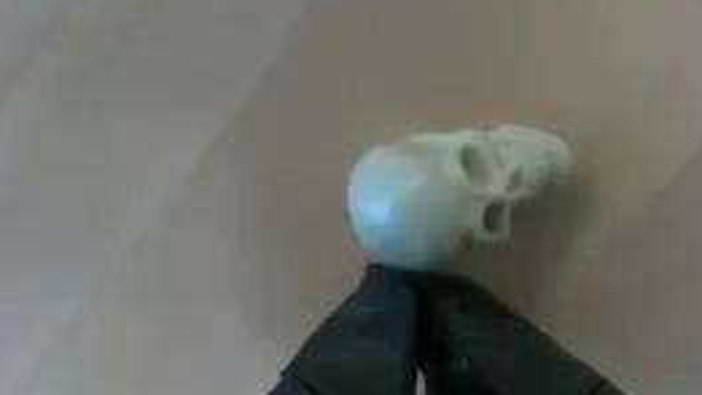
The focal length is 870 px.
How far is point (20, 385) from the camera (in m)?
0.11
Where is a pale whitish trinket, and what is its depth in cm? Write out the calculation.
Location: (439, 184)
Endpoints: (351, 212), (559, 182)
Size in the image = √((559 - 351)² + (212 - 182)²) = 210 px
Real size ≈ 2.3 cm
Depth = focal length · real size / size in the image = 870 · 2.3 / 210 = 9.5 cm
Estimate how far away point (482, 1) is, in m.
0.10
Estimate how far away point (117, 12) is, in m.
0.10
